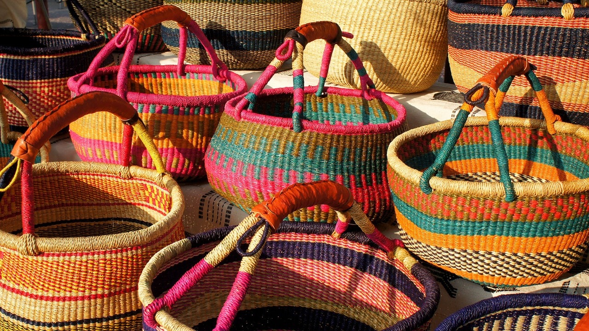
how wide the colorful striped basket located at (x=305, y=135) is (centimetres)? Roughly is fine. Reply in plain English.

The real-world width of the colorful striped basket located at (x=305, y=135) is close to 36 centimetres.

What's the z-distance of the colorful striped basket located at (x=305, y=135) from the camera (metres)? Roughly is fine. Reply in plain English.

The camera is separated from the colorful striped basket located at (x=305, y=135) by 1.68 metres.

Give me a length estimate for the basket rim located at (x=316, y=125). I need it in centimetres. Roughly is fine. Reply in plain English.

Taking its longest dimension, the basket rim located at (x=316, y=125) measures about 34 centimetres.

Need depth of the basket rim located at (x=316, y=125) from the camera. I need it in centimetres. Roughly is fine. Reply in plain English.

Seen from the camera, the basket rim located at (x=316, y=125) lies at a depth of 168 centimetres.

